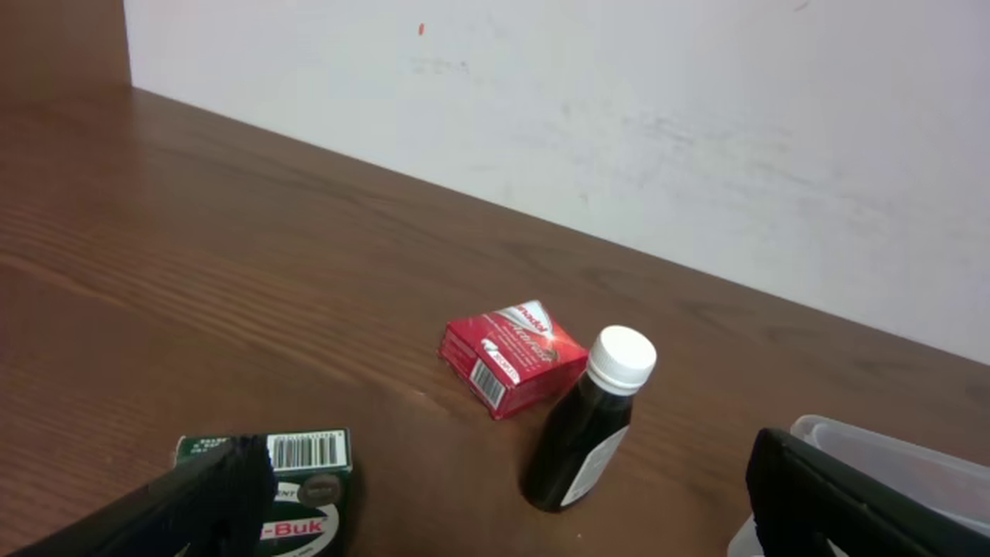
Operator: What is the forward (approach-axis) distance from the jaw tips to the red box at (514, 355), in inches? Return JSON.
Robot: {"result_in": 8.2}
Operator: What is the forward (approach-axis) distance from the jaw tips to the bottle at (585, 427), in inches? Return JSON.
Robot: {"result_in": 5.0}
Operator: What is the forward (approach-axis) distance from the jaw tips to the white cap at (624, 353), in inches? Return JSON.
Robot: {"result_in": 5.2}
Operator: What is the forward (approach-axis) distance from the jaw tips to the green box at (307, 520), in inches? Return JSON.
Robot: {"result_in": 3.0}
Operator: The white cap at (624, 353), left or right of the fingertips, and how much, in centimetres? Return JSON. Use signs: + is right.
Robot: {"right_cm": 6.1}
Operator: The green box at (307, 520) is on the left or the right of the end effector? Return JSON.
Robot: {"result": "left"}
